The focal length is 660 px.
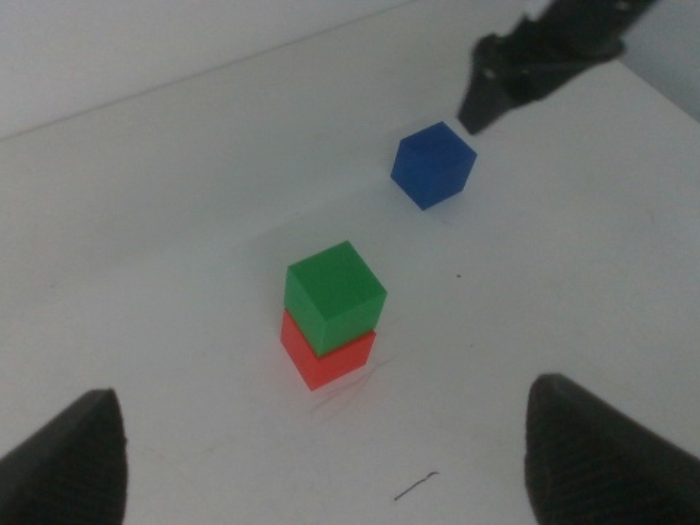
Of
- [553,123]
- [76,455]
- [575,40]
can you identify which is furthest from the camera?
[553,123]

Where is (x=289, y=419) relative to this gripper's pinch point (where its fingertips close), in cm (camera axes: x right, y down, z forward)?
(-4.2, 8.6, 37.4)

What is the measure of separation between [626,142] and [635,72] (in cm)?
23.6

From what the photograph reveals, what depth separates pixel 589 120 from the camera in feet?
2.44

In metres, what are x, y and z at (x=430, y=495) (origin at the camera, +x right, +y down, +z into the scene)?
(0.057, 0.164, 0.472)

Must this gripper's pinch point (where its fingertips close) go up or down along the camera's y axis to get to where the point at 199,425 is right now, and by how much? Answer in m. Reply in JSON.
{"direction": "down", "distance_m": 0.089}

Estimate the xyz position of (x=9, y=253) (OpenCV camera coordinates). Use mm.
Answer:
(-292, -8, 552)

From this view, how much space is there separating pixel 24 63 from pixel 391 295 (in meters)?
0.39

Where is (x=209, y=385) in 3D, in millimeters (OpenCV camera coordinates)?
(-108, 95, 502)

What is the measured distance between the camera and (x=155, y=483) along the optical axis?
1.486 feet

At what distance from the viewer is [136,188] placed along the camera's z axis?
0.62 meters

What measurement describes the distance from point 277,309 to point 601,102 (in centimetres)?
45.7

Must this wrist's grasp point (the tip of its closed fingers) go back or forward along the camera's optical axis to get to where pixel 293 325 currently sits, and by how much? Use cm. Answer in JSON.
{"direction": "forward", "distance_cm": 36.2}

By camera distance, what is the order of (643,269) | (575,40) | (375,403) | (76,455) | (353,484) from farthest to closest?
(643,269) → (375,403) → (353,484) → (575,40) → (76,455)

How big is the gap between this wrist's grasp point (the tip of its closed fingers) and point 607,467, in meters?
0.05

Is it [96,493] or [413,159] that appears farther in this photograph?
[413,159]

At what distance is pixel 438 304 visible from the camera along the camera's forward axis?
57.6cm

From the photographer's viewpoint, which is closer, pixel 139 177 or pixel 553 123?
pixel 139 177

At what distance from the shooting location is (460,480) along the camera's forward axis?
0.48 metres

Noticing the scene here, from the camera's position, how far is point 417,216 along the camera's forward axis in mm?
637

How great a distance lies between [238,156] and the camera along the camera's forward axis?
0.66m

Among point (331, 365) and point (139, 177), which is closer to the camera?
point (331, 365)

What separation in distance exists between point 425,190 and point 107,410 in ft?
1.73

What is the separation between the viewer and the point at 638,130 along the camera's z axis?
739mm

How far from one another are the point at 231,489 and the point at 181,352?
117 mm

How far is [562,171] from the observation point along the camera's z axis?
688 millimetres

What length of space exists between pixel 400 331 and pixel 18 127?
413 mm
